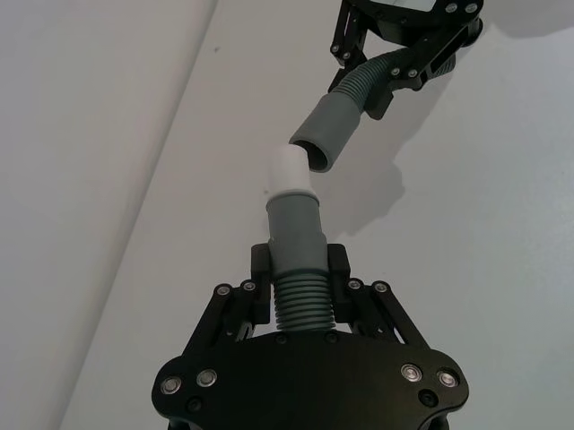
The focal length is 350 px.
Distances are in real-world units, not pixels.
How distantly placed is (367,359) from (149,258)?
0.307 metres

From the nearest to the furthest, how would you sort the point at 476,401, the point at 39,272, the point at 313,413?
the point at 313,413
the point at 476,401
the point at 39,272

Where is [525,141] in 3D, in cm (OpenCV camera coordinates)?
(18.8, -5.9, 27.5)

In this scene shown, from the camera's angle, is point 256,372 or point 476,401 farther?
point 476,401

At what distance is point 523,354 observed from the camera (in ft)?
0.727

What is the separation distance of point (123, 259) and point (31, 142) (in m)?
0.138

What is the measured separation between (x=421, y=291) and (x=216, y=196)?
222mm

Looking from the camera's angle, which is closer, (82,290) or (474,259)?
(474,259)

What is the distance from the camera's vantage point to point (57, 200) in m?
0.341

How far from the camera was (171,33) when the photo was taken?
0.424 m

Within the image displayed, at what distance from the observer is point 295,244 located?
0.514 feet

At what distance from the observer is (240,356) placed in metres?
0.108

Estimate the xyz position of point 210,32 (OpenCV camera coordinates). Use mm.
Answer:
(-98, -237, 452)

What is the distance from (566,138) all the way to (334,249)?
22.8 cm

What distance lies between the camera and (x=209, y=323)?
135mm

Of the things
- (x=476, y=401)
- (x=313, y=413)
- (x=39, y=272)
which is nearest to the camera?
(x=313, y=413)

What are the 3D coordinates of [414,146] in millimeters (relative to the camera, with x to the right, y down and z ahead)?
(113, -61, 308)

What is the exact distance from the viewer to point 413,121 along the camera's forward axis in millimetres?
318

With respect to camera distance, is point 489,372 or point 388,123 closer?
point 489,372

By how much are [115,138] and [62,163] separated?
0.223ft

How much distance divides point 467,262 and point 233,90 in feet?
1.017

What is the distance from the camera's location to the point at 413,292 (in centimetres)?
26.9

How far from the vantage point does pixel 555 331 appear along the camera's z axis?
0.727ft
